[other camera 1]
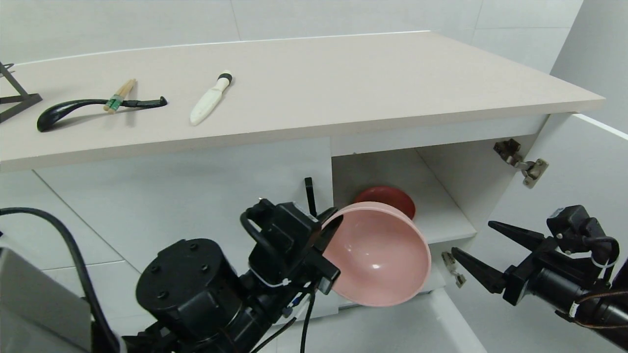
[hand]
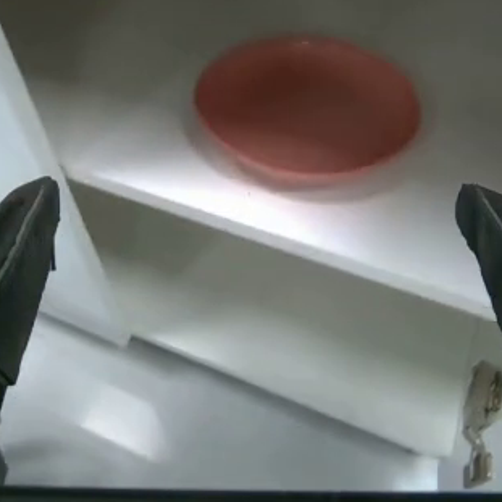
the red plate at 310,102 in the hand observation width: 6 inches.
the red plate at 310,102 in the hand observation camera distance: 16 inches.
